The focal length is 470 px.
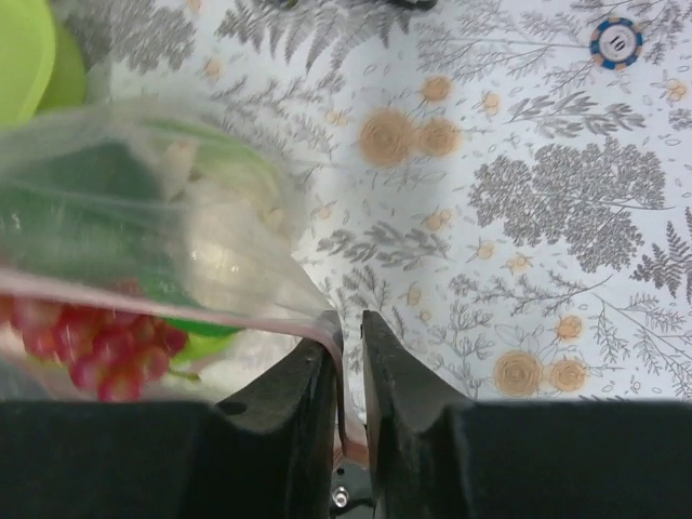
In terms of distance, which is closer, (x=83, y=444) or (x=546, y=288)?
(x=83, y=444)

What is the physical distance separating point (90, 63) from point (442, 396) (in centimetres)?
42.9

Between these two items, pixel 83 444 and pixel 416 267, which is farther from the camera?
pixel 416 267

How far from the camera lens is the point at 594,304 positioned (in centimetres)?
37.5

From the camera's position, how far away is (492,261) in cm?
37.8

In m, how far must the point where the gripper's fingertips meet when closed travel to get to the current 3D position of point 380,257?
0.237

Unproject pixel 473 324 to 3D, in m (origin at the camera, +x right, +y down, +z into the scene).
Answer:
(0.105, 0.054, 0.382)

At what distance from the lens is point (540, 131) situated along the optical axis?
14.62 inches

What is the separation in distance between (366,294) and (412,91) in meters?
0.169

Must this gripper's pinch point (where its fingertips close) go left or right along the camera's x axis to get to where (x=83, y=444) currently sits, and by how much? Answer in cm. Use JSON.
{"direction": "left", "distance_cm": 2.0}

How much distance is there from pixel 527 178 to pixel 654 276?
0.130m

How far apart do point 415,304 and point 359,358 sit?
65 millimetres

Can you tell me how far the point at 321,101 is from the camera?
38.1cm

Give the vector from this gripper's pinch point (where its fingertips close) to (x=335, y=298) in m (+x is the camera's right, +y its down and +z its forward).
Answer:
(-0.010, 0.013, 0.239)

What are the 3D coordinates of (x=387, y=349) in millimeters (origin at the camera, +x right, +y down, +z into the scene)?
(10, 21, 109)

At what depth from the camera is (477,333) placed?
1.253 feet

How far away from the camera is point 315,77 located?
38.1 cm

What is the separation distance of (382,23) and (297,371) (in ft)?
1.159

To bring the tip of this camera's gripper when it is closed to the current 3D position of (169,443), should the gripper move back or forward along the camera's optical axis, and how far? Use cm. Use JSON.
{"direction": "back", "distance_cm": 11.7}

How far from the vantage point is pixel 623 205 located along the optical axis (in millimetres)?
370

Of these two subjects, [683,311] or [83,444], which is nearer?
[83,444]

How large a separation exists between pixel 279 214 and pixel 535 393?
0.256 m

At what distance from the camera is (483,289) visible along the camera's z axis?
38.0cm

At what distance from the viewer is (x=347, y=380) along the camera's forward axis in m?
0.390

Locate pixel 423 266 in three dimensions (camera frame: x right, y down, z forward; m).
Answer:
(0.063, 0.006, 0.382)
